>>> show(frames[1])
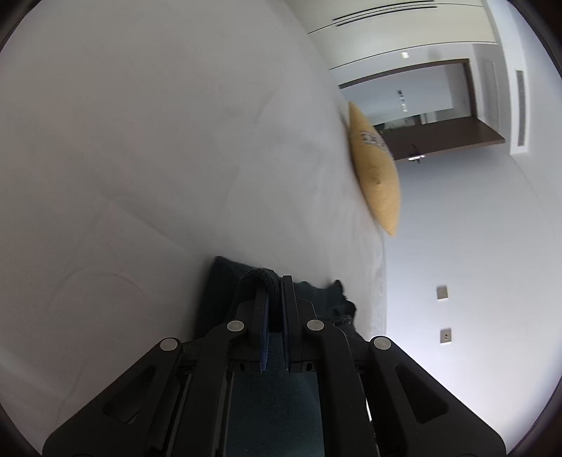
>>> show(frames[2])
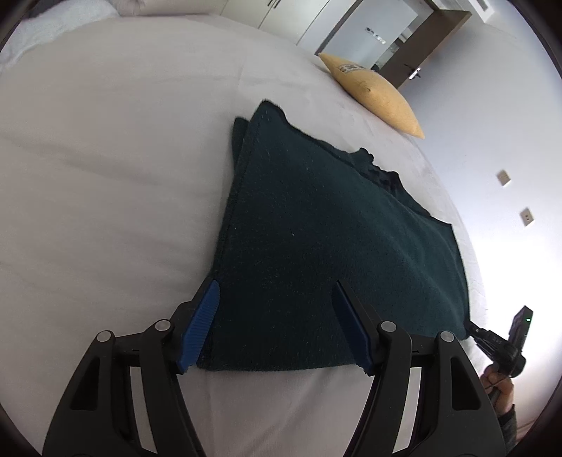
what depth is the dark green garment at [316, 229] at It's about 17.5 cm away.
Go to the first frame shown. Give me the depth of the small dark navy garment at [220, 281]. Its depth is about 14.6 cm.
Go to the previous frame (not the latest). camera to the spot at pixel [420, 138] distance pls About 192.0 cm from the camera.
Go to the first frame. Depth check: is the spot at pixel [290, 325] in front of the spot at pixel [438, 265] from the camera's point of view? yes
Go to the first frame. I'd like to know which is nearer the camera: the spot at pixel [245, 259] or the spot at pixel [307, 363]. Looks like the spot at pixel [307, 363].
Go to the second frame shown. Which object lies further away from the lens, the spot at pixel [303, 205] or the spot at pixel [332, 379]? The spot at pixel [303, 205] is more distant.
